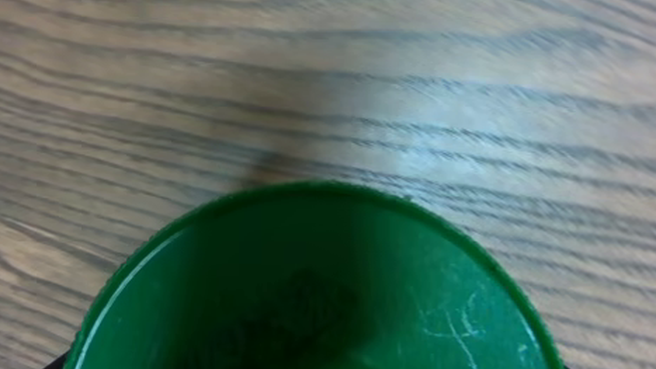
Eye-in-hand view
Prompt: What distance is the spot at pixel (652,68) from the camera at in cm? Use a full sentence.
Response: Seen from the camera, the spot at pixel (652,68) lies at a depth of 14.2 cm.

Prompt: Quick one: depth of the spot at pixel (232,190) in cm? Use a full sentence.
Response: Relative to the camera, the spot at pixel (232,190) sits at a depth of 14.2 cm.

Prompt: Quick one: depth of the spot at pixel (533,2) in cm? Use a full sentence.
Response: Along the camera's viewing axis, the spot at pixel (533,2) is 14.2 cm out.

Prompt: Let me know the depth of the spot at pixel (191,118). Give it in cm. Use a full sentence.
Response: The spot at pixel (191,118) is at a depth of 14.2 cm.

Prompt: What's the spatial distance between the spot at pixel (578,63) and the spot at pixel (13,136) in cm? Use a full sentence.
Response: The direct distance between the spot at pixel (578,63) and the spot at pixel (13,136) works out to 17.9 cm.

